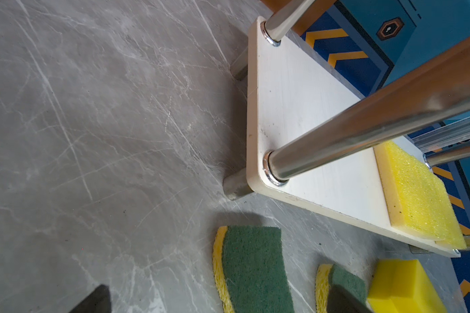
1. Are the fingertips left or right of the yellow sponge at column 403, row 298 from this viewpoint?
left
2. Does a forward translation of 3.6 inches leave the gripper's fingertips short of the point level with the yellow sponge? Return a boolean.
true
